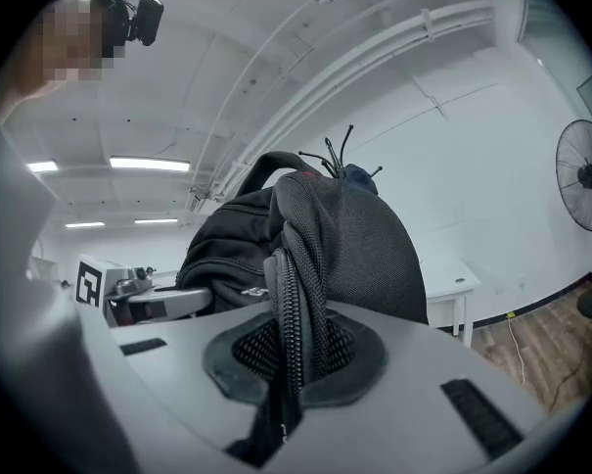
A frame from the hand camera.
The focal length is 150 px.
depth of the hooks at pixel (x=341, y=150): 62 centimeters
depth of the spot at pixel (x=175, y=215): 400 centimeters
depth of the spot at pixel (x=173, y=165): 174 centimeters
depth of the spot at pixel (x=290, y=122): 151 centimeters
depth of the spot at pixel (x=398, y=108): 101 centimeters
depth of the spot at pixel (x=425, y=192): 103 centimeters
